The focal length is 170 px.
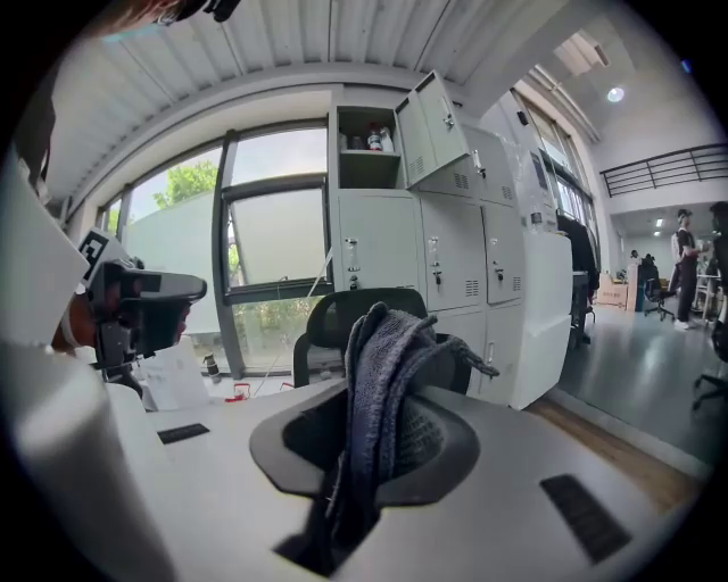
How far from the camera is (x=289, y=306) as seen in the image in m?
1.312

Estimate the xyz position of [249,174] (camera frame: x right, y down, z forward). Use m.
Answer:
(-1.031, -1.032, 1.150)

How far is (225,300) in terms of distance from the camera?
1145 mm

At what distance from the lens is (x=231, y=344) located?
117.5 cm

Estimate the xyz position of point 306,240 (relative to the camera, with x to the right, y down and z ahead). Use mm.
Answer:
(-503, -429, 1327)

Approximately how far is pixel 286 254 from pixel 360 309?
111.4 cm

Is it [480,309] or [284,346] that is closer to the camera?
[480,309]

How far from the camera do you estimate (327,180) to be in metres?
1.187

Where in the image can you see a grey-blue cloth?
(394, 342)

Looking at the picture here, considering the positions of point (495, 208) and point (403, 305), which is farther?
point (495, 208)

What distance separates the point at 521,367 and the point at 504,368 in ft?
0.519

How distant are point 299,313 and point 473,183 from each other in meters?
1.403

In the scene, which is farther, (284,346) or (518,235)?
(284,346)

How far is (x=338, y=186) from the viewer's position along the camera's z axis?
0.537 m

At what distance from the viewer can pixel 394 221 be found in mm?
574

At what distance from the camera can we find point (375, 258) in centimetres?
57.1

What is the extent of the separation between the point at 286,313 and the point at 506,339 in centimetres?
147.7

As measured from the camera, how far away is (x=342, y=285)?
1.828ft
